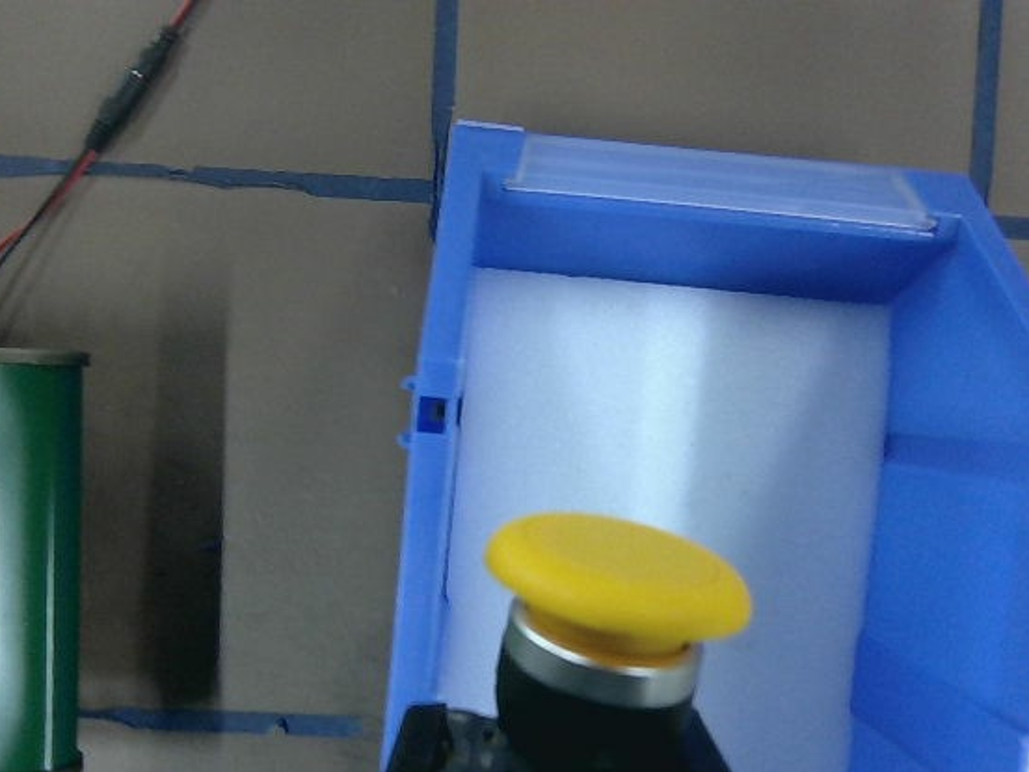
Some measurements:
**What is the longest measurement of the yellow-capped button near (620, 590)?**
About 1.7 in.

